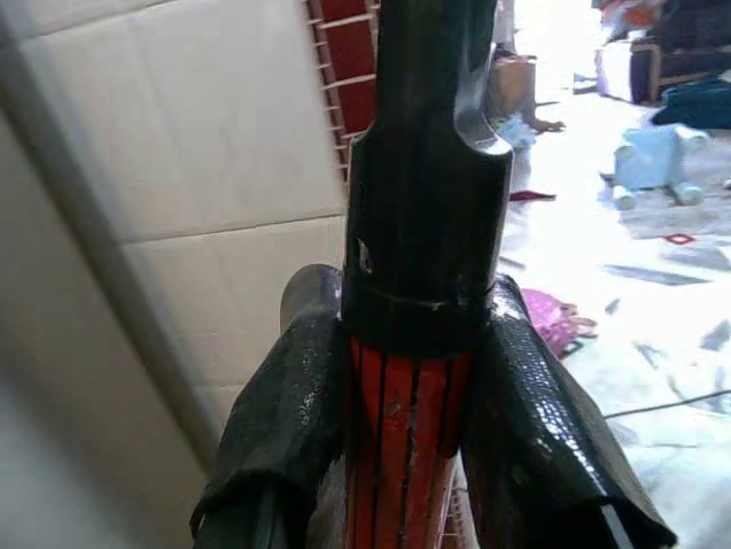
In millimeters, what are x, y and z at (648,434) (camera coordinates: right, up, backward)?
(615, -348, -1005)

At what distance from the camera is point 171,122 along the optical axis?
0.484 m

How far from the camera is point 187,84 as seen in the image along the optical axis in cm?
45.8

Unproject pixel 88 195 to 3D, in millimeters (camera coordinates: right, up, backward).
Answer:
(-329, 93, -556)

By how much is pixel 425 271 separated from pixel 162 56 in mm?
486

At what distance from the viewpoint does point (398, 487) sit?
0.080 m

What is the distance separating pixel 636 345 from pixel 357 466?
1379 millimetres

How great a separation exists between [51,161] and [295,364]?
598mm

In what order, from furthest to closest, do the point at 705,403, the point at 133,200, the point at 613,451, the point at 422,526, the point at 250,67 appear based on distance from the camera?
1. the point at 705,403
2. the point at 133,200
3. the point at 250,67
4. the point at 422,526
5. the point at 613,451

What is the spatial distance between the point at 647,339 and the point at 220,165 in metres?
1.226

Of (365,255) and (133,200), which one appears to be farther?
(133,200)

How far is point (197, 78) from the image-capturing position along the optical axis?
452 mm

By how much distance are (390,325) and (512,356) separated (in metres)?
0.017

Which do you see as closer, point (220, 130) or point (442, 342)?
point (442, 342)

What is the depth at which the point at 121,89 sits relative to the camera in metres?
0.479

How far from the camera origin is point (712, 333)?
1.221m

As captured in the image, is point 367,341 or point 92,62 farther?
point 92,62

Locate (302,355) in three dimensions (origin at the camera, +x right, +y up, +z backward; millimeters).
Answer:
(-9, -11, -66)

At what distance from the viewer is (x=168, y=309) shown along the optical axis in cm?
62.6

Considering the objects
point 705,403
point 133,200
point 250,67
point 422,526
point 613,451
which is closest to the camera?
point 613,451

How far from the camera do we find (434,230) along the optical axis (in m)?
0.060

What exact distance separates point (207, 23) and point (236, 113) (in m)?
0.080

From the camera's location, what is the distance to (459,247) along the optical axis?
60 mm
